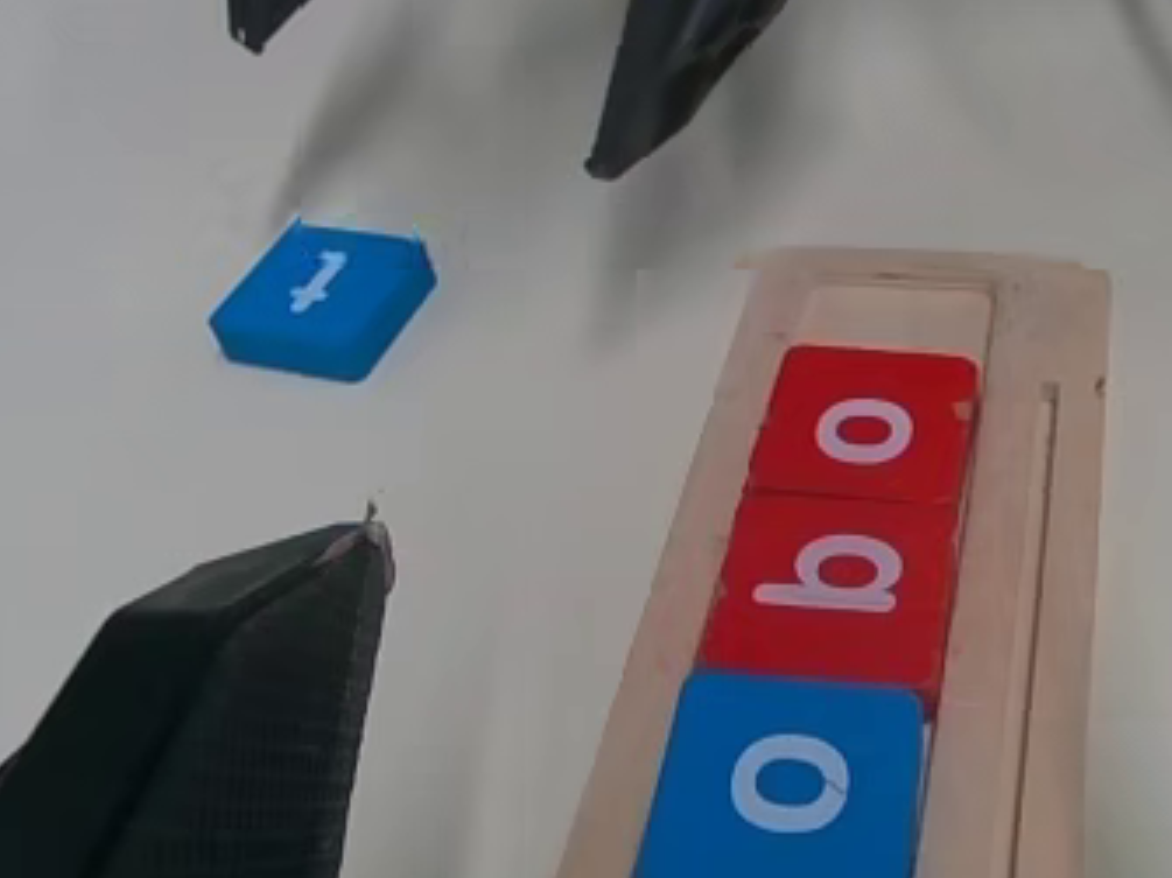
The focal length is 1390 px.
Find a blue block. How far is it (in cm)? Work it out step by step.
Pixel: (785, 823)
Opposite edges: (659, 778), (914, 823)
Span in the image = √((914 − 659)² + (823 − 778)²) = 259 px
Physical span ≈ 2.7 cm
Distance from the camera = focal length × physical span ÷ span in the image = 1390 × 2.7 ÷ 259 = 14.5 cm
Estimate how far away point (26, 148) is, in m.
0.303
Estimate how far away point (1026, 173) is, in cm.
25.6
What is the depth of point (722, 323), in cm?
23.3
